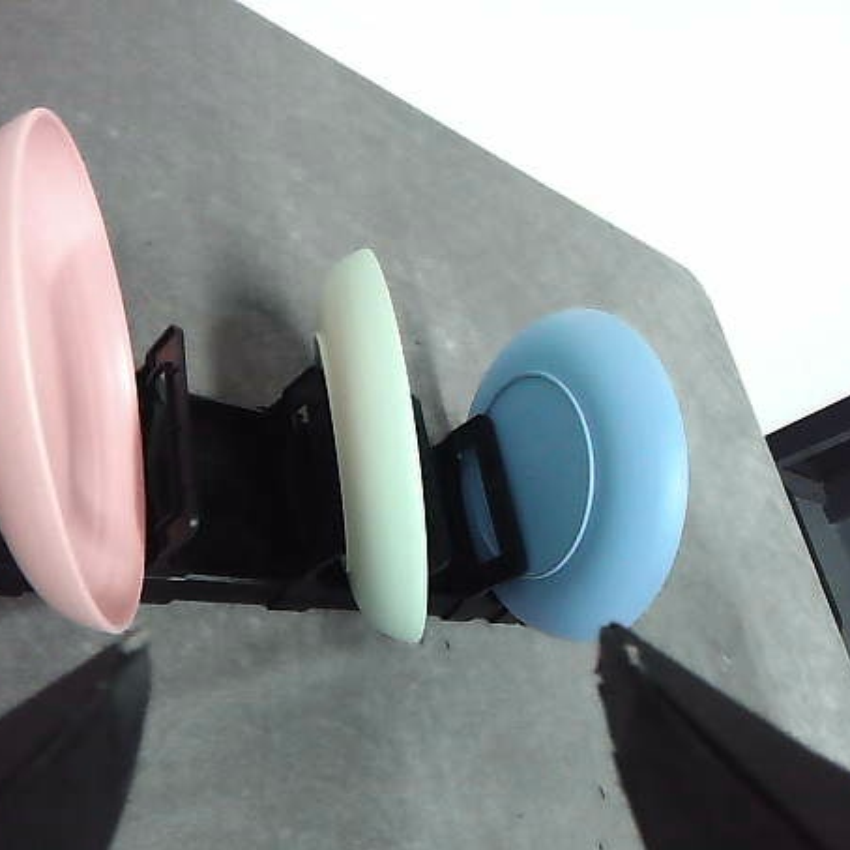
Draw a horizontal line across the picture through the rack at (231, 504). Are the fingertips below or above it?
below
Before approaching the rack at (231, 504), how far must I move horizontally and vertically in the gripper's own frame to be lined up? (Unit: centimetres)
8.0 to the left, 11.9 down
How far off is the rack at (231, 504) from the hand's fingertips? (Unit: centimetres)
35.0
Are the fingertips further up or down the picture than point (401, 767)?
up
